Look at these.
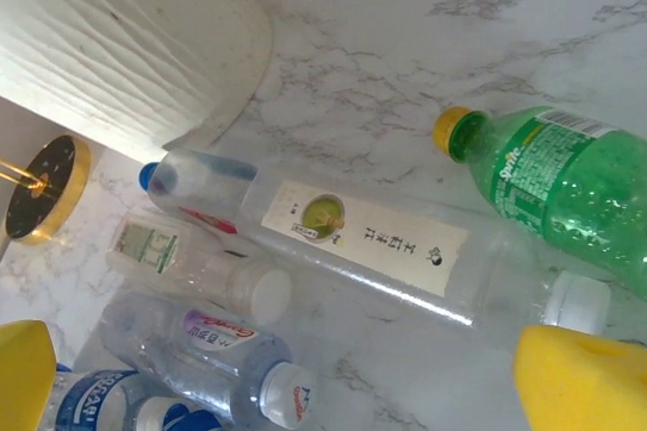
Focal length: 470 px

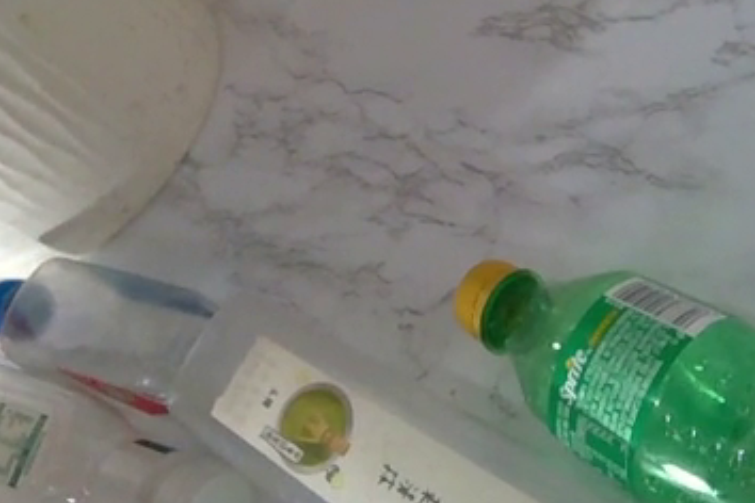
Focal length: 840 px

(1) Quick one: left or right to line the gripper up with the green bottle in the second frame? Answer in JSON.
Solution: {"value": "right"}
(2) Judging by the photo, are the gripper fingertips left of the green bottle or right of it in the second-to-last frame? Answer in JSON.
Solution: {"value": "left"}
